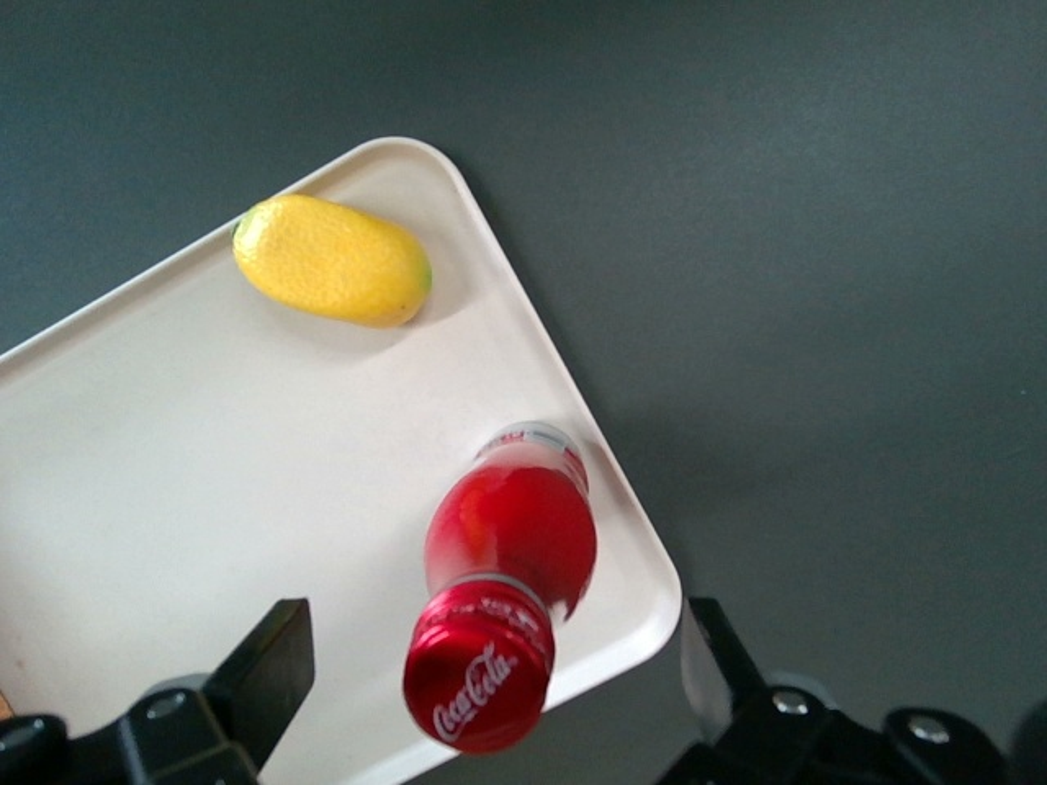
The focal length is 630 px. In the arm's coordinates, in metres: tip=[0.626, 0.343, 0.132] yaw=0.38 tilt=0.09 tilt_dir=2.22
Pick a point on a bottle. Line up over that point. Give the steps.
Bottle: at (509, 622)
Spot straight below the gripper: (491, 609)
Gap right in the image ≈ 0.006 m
Gap up in the image ≈ 0.008 m, after correcting for the viewing angle (in raw pixels, the point is below the landing spot)
Image right, in the arm's axes = (cos(yaw), sin(yaw)) = (cos(0.38), sin(0.38)) = (0.929, 0.371)
Image up, in the arm's axes = (-sin(yaw), cos(yaw)) = (-0.371, 0.929)
Move = gap right · image right + gap up · image up = 0.006 · (0.929, 0.371) + 0.008 · (-0.371, 0.929) = (0.003, 0.010) m
Goal = tip + move = (0.626, 0.343) + (0.003, 0.010) = (0.629, 0.353) m
Distance to move = √(0.003² + 0.010²) = 0.010 m
Already lined up (within 0.02 m)? 0.010 < 0.02, so yes
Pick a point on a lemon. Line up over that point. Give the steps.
Lemon: at (331, 260)
Spot straight below the gripper: (491, 609)
Gap right in the image ≈ -0.072 m
Gap up in the image ≈ 0.103 m
Image right, in the arm's axes = (cos(yaw), sin(yaw)) = (cos(0.38), sin(0.38)) = (0.929, 0.371)
Image up, in the arm's axes = (-sin(yaw), cos(yaw)) = (-0.371, 0.929)
Move = gap right · image right + gap up · image up = -0.072 · (0.929, 0.371) + 0.103 · (-0.371, 0.929) = (-0.105, 0.069) m
Goal = tip + move = (0.626, 0.343) + (-0.105, 0.069) = (0.521, 0.412) m
Distance to move = √((-0.105)² + 0.069²) = 0.126 m
Already lined up (within 0.02 m)? 0.126 ≥ 0.02, so no
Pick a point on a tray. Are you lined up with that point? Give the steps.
Tray: at (198, 475)
Spot straight below the gripper: (491, 609)
Gap right in the image ≈ -0.153 m
Gap up in the image ≈ 0.010 m
Image right, in the arm's axes = (cos(yaw), sin(yaw)) = (cos(0.38), sin(0.38)) = (0.929, 0.371)
Image up, in the arm's axes = (-sin(yaw), cos(yaw)) = (-0.371, 0.929)
Move = gap right · image right + gap up · image up = -0.153 · (0.929, 0.371) + 0.010 · (-0.371, 0.929) = (-0.146, -0.047) m
Goal = tip + move = (0.626, 0.343) + (-0.146, -0.047) = (0.480, 0.296) m
Distance to move = √((-0.146)² + (-0.047)²) = 0.153 m
Lined up (within 0.02 m)? 0.153 ≥ 0.02, so no
